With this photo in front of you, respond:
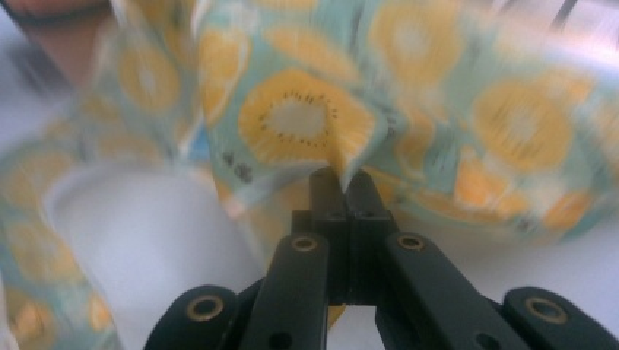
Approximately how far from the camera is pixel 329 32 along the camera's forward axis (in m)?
0.146

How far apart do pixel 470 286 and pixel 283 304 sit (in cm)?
3.4

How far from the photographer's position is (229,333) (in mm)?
52

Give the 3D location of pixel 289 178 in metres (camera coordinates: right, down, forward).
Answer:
(-0.008, 0.002, 0.134)

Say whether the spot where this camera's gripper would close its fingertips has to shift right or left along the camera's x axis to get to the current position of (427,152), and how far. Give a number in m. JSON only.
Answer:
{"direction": "right", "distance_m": 0.047}

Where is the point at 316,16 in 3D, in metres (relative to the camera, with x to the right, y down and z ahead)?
(0.003, -0.072, 0.145)

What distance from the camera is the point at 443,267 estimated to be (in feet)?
0.208

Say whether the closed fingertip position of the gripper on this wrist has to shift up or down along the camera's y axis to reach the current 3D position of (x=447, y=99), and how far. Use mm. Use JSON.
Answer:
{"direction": "up", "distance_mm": 43}

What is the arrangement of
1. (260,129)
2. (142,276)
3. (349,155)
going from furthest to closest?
1. (142,276)
2. (260,129)
3. (349,155)

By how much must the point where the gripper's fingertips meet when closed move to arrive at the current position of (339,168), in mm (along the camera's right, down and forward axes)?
(2, -9, 1)

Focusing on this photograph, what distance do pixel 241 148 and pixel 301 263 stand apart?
3.34 inches

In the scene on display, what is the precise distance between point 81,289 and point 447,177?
0.716 feet

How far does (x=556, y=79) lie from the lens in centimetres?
14.7

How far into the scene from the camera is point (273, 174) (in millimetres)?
135

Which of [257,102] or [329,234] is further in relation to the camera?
[257,102]

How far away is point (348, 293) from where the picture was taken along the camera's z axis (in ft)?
0.265

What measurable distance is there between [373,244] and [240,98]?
0.090 m

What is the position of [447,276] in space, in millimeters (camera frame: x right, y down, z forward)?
(27, 20, 61)

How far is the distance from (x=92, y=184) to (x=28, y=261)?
6.4 cm

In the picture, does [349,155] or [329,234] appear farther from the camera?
[349,155]

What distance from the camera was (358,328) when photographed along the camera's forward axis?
0.171 meters

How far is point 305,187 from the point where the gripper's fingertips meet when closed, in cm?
2.2

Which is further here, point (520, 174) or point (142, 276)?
point (142, 276)

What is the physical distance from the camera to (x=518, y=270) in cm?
19.8

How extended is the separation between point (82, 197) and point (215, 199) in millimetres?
96

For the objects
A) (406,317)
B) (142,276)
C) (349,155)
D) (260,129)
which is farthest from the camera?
(142,276)

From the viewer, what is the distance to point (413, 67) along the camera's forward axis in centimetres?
15.4
